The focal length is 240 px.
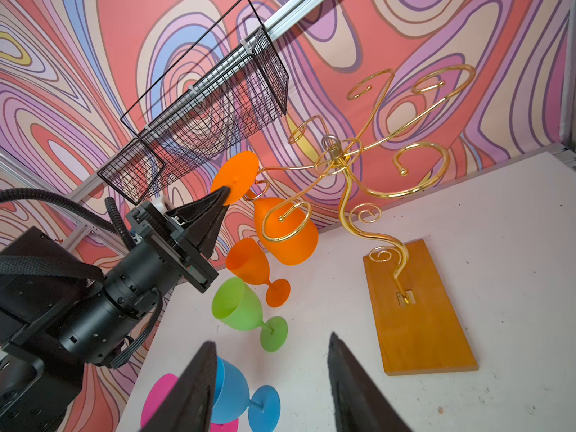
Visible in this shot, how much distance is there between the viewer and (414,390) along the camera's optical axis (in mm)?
377

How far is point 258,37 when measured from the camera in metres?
0.397

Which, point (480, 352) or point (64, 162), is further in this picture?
point (64, 162)

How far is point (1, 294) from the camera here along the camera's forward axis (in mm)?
157

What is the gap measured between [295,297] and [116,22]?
66.3 cm

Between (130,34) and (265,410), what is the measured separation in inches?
29.11

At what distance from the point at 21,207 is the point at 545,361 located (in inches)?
45.52

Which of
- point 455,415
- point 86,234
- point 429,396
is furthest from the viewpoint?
point 86,234

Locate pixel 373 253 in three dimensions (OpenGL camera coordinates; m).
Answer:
(0.180, -0.077, -0.541)

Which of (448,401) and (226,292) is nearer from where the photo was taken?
(448,401)

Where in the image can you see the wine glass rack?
(418,306)

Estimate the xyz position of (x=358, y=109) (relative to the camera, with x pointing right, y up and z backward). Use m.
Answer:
(0.144, 0.211, -0.524)

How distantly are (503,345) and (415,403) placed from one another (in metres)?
0.143

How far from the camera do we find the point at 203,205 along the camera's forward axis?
0.921ft

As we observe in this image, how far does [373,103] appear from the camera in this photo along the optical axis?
514 mm

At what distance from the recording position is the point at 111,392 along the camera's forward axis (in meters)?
0.694

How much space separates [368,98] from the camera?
509 millimetres

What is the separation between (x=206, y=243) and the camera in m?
0.253
